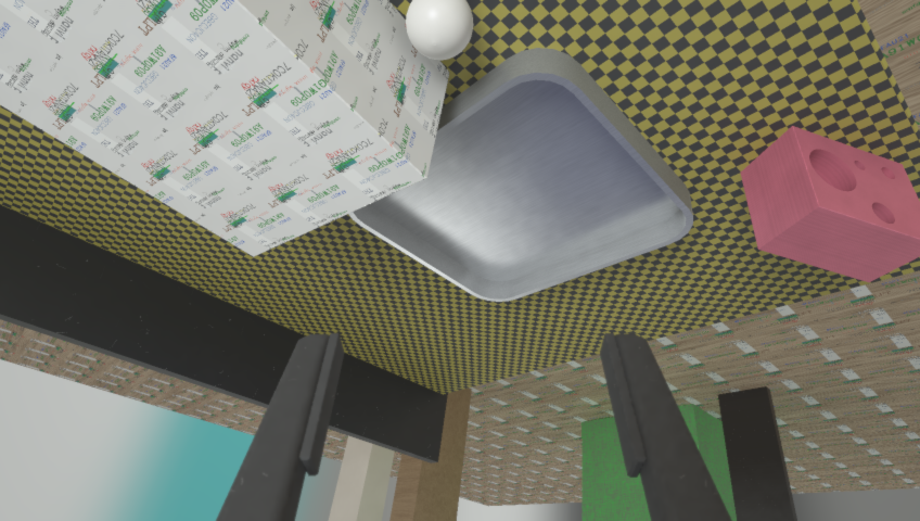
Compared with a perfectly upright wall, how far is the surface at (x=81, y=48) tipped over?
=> 90 deg
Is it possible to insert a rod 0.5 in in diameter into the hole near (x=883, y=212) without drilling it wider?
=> yes
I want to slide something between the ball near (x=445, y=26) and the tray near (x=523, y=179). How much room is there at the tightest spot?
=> 1.4 in
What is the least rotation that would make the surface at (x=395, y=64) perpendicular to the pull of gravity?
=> 90 deg
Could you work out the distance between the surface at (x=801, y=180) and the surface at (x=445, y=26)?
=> 10.5 in
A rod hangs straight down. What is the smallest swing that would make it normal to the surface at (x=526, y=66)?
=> 90 deg
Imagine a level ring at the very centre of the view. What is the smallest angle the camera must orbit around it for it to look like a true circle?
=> 57 deg
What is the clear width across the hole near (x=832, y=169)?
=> 1.5 in
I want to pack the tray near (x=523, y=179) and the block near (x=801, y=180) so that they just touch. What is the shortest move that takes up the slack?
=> 1.7 in
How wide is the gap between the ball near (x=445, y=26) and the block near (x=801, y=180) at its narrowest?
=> 9.8 in
